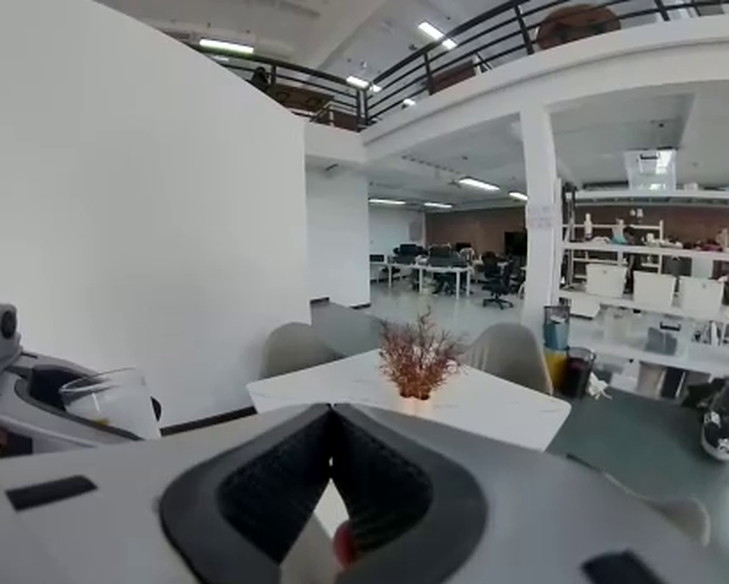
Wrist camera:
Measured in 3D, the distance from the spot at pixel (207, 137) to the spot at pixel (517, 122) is 2806 mm.
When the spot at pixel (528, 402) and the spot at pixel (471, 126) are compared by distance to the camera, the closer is the spot at pixel (528, 402).
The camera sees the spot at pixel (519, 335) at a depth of 1179 mm.
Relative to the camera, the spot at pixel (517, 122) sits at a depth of 2279 mm.
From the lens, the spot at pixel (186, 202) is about 1112 mm away.
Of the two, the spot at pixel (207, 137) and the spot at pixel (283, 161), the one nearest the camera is the spot at pixel (207, 137).
